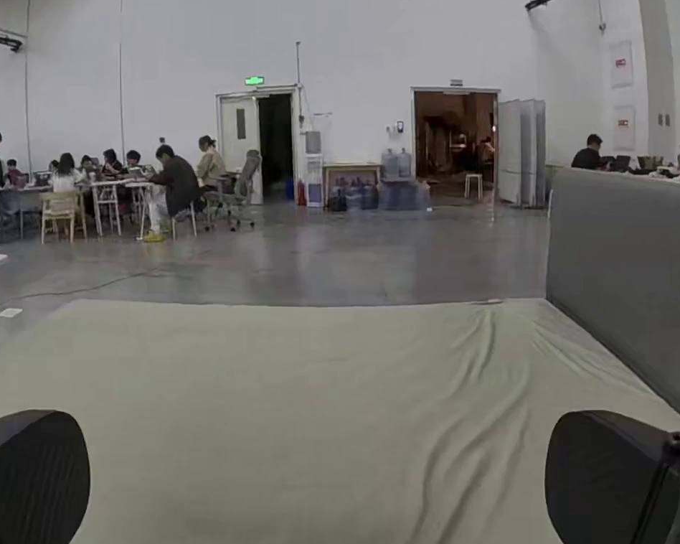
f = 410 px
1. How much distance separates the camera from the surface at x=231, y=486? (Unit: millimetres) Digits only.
688
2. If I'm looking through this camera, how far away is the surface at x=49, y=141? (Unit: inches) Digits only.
259.0
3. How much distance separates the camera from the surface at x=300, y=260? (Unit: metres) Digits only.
3.996
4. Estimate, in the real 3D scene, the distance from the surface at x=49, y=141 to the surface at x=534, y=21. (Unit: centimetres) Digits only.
996.8
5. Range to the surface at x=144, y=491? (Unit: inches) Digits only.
25.5
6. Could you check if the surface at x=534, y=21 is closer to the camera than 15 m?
yes
